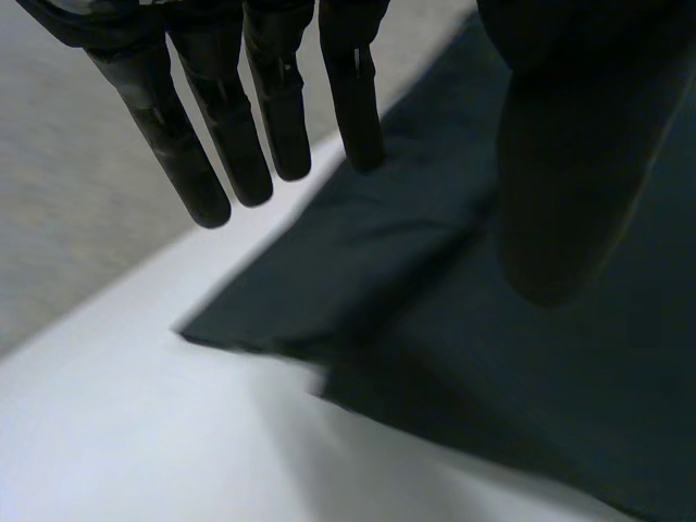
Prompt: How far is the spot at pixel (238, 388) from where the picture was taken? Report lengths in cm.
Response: 34.4 centimeters

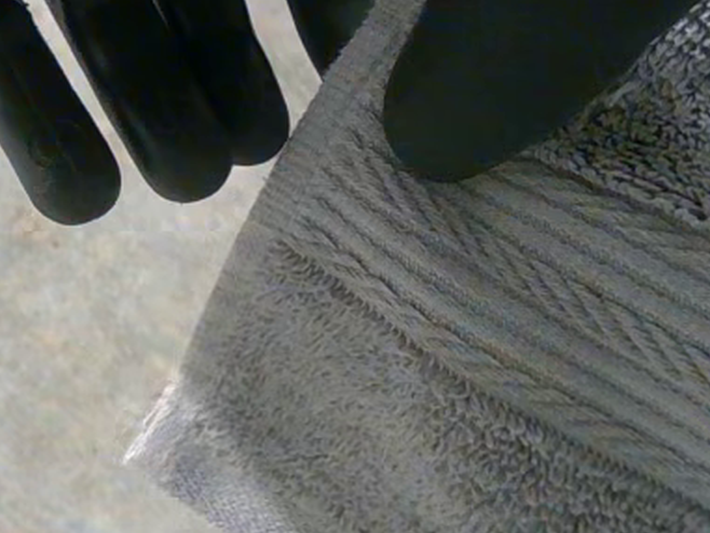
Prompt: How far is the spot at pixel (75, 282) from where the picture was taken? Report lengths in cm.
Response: 66.3 centimeters

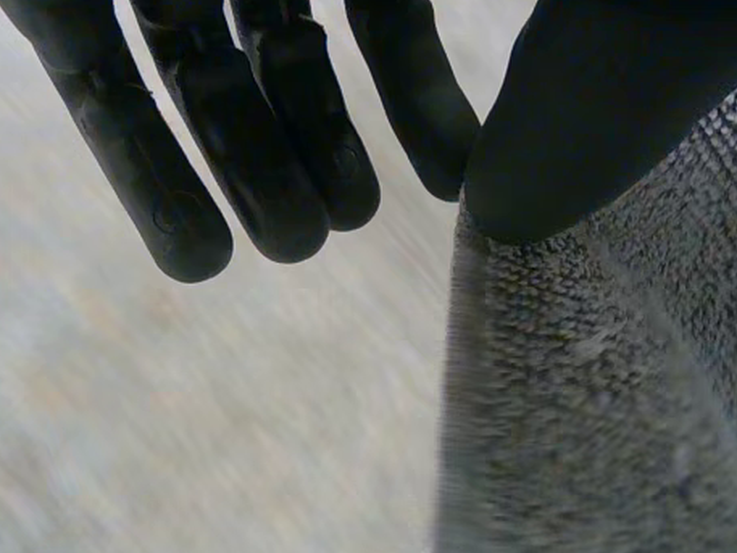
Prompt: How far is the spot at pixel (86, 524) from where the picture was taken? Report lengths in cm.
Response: 64.2 centimeters

